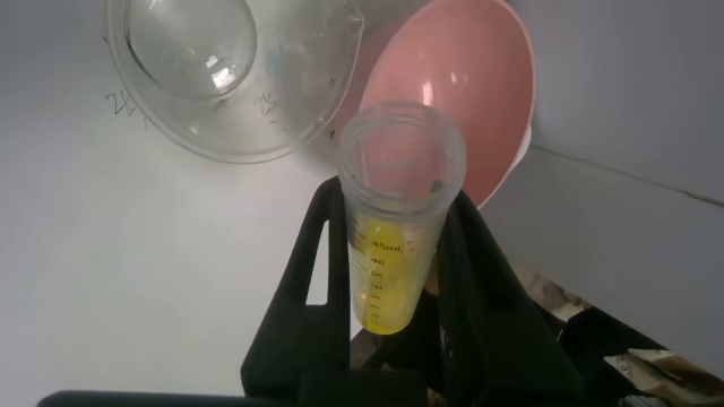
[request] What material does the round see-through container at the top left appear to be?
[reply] It appears to be made of clear plastic or glass.
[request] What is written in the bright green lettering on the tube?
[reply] The lettering on the tube is dark rather than bright green, and it includes "45mL".
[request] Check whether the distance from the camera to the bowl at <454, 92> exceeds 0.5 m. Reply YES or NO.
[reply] NO.
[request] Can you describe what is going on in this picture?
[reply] A dark gripper is holding a clear graduated tube with a yellow section in its lower part. Behind it, a pink bowl-like container and a round clear container sit on a pale surface. A bit of camouflage-patterned fabric shows at the lower right.
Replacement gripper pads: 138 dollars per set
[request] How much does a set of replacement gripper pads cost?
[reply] 138 dollars
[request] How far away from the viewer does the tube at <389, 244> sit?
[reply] ~0.108 m.
